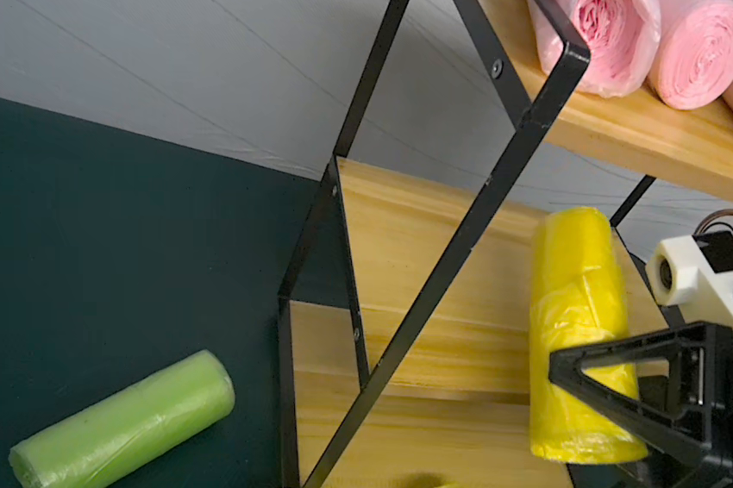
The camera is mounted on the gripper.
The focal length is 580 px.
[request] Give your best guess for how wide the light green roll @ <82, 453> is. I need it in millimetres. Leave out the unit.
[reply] 48
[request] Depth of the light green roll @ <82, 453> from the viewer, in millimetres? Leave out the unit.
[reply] 364
